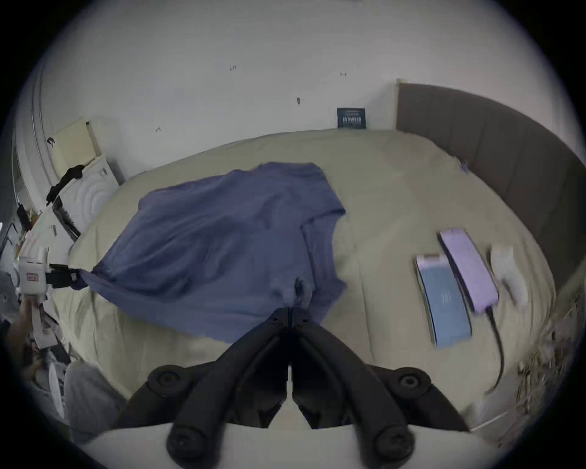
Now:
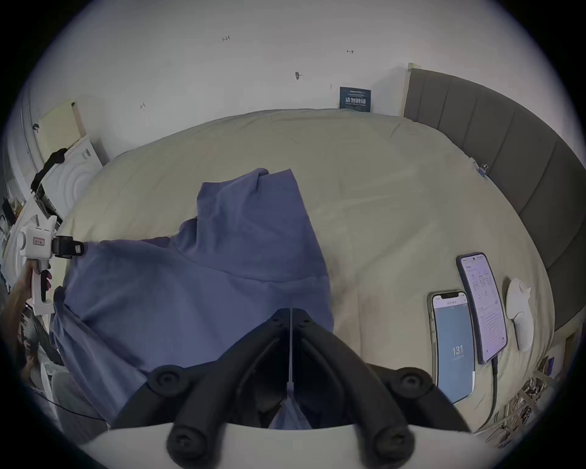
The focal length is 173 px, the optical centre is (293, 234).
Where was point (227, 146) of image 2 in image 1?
[246, 165]
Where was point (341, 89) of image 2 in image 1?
[338, 110]
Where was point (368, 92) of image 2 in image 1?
[362, 110]
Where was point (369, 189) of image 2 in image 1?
[363, 189]
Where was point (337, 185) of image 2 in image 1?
[338, 189]
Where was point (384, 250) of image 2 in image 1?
[376, 229]
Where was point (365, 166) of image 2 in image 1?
[360, 173]
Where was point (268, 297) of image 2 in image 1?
[294, 260]
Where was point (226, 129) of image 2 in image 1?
[241, 152]
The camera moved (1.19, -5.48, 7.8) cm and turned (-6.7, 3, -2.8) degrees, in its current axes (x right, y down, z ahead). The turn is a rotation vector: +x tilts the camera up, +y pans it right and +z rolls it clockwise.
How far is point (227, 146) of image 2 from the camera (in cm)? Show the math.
In image 1: (246, 165)
Lens distortion: too large to triangulate
Estimated depth ~ 42.3 cm
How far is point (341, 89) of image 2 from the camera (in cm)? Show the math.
In image 1: (338, 110)
Lens distortion: too large to triangulate
Estimated depth ~ 68.2 cm
